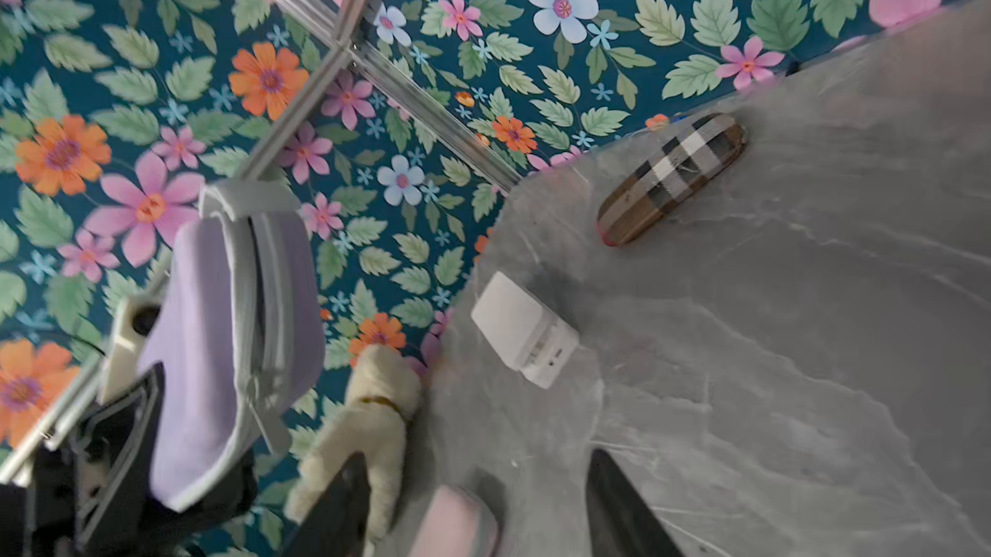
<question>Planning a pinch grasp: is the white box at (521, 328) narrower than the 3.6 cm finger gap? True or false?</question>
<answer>False.</answer>
